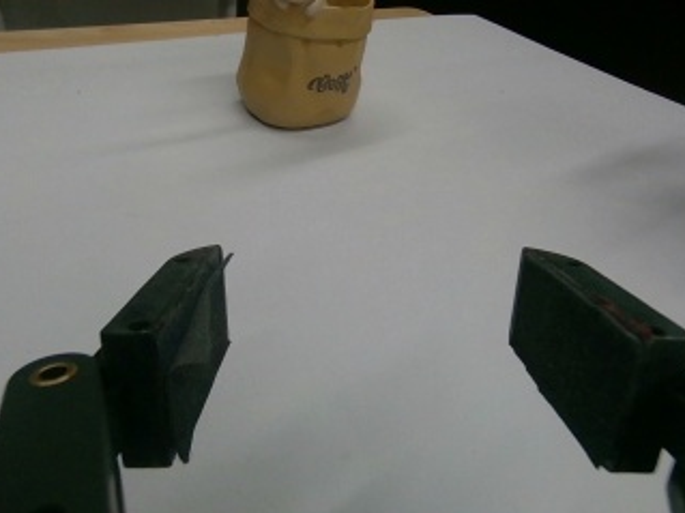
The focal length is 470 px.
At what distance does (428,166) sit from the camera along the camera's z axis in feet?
1.035

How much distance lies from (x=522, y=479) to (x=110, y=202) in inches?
8.58

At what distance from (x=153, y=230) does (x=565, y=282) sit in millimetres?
189

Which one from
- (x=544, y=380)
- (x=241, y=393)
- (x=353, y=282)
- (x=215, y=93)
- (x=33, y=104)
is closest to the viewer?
(x=544, y=380)

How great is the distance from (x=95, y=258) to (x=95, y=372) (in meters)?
0.154

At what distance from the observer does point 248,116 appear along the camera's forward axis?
32.0 cm

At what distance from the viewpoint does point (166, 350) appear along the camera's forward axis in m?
0.069

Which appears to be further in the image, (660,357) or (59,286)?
(59,286)

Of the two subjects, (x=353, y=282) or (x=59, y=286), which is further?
(x=353, y=282)

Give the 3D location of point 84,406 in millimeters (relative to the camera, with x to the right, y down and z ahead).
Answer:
(-34, 20, 59)

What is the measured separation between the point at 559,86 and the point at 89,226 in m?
0.461

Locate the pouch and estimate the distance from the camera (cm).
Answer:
(303, 63), 28.4 cm

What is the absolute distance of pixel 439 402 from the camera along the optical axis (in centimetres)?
18.1

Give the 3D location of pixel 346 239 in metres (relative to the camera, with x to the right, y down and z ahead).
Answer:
(0.002, -0.009, 0.243)

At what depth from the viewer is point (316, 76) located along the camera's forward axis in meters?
0.292

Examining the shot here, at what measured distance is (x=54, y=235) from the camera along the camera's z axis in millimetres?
206

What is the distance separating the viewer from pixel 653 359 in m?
0.068

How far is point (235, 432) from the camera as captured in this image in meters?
0.156
